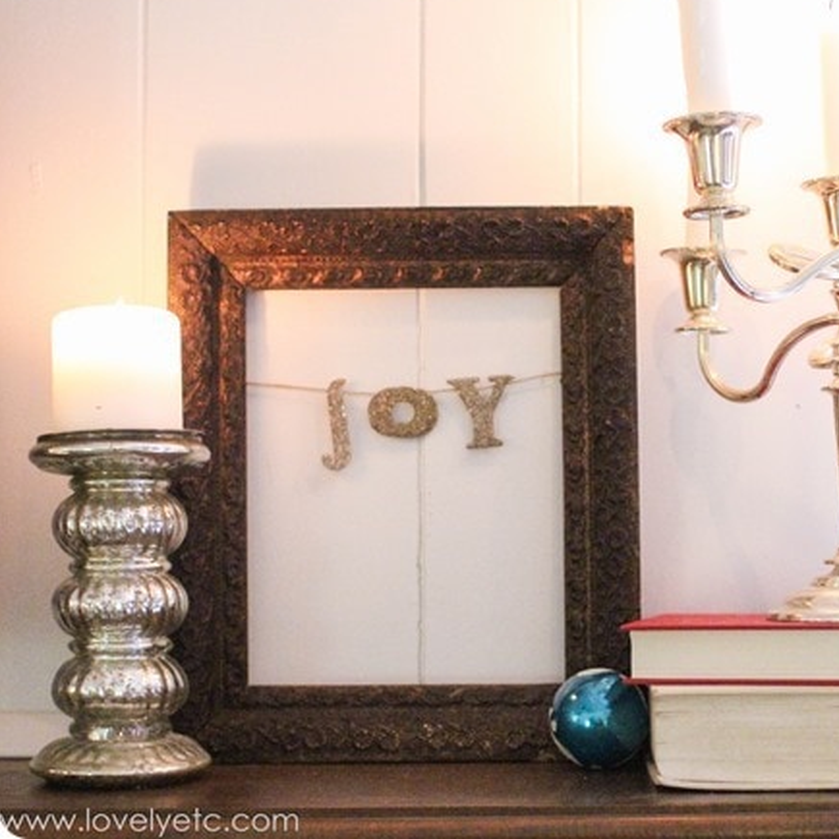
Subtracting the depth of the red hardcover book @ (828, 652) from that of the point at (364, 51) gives 0.23 m.
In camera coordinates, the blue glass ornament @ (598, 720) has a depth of 1.52 m.
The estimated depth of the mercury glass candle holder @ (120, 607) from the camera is 1.53 m.
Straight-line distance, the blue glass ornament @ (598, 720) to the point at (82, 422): 0.37 m.
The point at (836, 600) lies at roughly 1.52 m from the camera.
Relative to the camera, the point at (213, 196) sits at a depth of 1.69 m.
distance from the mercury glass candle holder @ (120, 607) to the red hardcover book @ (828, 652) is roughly 0.43 m
